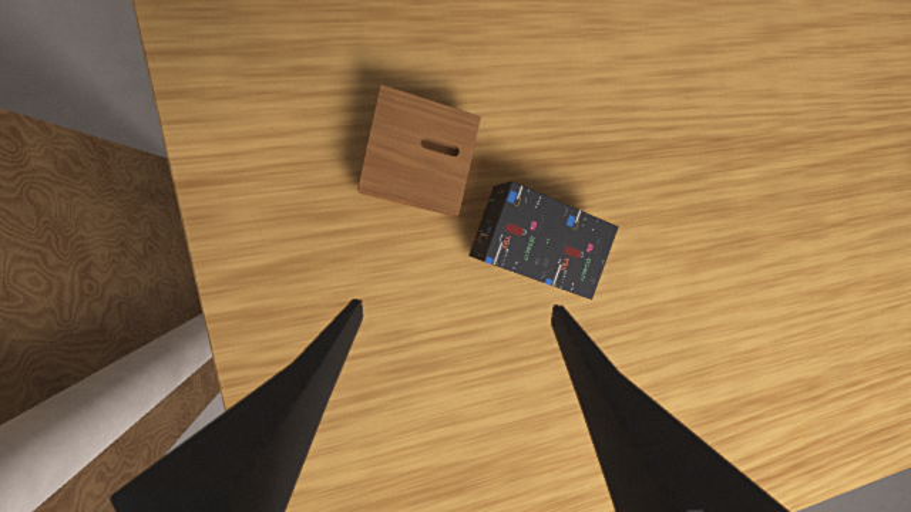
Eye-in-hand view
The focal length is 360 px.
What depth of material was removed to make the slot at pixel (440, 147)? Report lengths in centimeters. 0.9
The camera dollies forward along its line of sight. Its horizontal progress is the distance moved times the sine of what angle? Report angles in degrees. 14
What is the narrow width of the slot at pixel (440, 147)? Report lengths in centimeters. 0.8
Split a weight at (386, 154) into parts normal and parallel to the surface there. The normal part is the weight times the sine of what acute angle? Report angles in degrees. 90
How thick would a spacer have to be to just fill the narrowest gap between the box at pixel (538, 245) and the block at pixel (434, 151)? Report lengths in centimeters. 2.7
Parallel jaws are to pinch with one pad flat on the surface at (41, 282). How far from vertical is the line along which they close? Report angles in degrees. 90
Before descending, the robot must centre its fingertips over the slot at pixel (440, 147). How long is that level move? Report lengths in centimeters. 8.7
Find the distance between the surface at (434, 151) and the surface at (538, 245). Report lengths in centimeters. 10.2
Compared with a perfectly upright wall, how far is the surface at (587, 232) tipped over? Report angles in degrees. 90
